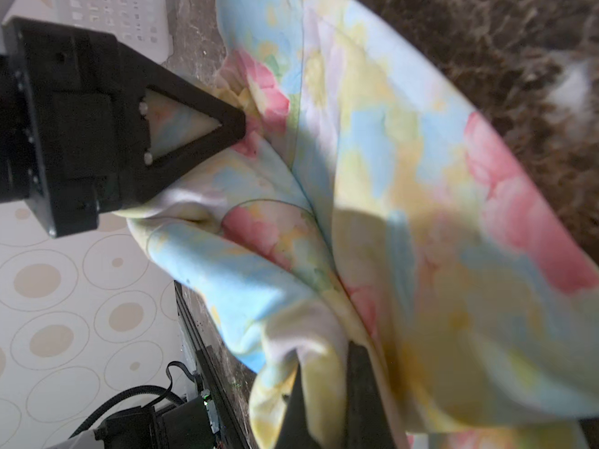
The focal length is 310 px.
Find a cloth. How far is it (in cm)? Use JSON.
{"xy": [368, 225], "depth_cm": 11.2}
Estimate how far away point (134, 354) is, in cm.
64.0
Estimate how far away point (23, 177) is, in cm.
11.1
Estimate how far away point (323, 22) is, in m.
0.12
